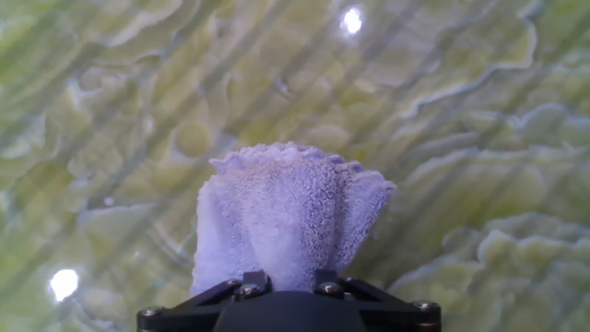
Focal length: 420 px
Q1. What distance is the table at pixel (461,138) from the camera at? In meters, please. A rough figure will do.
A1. 0.36m from the camera.

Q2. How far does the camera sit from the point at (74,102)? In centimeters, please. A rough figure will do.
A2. Approximately 32cm.

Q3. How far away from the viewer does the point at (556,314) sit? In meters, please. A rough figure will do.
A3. 0.37m.

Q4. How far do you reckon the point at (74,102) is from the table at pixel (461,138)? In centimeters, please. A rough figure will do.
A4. They're about 32cm apart.

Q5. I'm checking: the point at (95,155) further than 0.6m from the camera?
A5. No.

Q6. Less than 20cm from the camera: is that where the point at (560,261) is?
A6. No.

